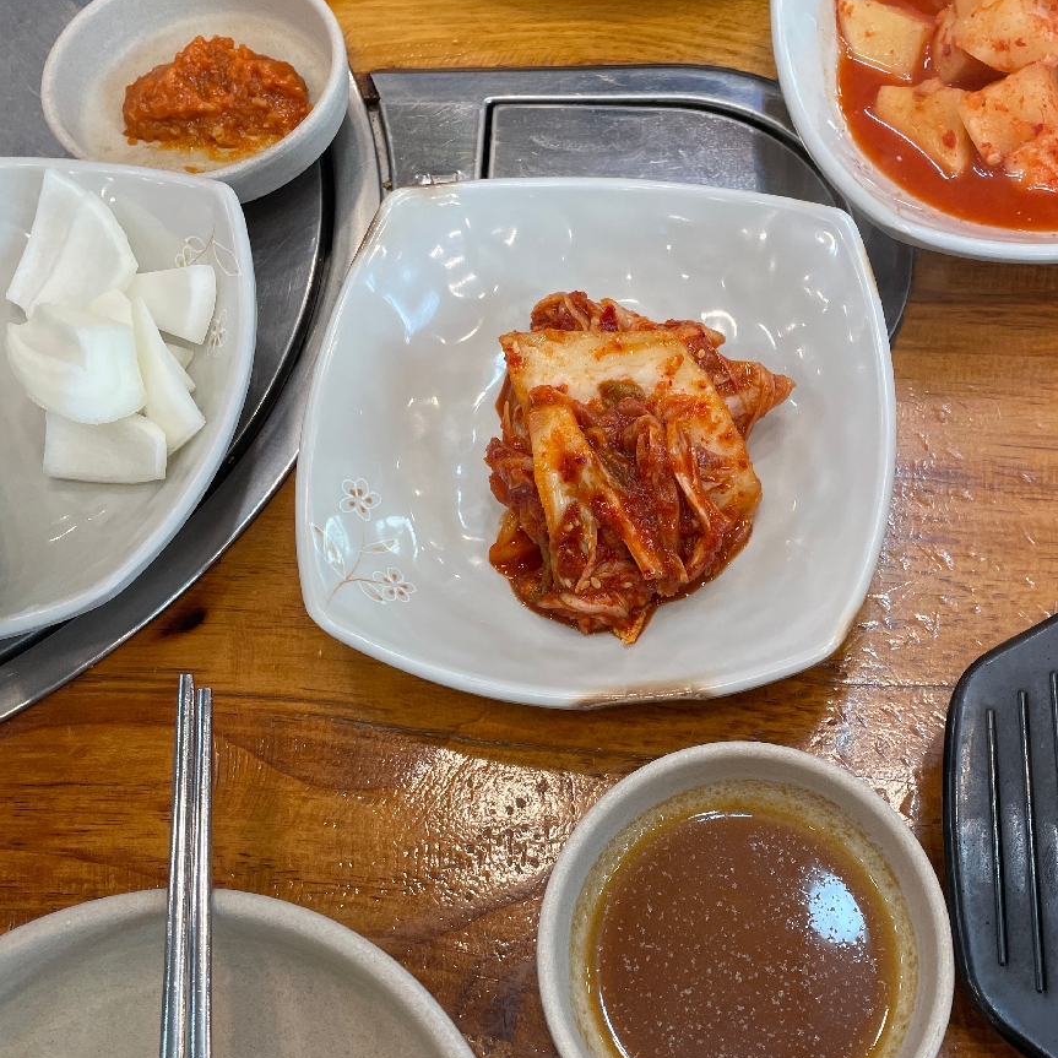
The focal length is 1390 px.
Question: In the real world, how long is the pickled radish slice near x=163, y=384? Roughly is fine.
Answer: 37 millimetres

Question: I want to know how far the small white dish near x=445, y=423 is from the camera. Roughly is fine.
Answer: 365 millimetres

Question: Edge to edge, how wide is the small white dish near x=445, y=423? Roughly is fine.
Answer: 133 millimetres

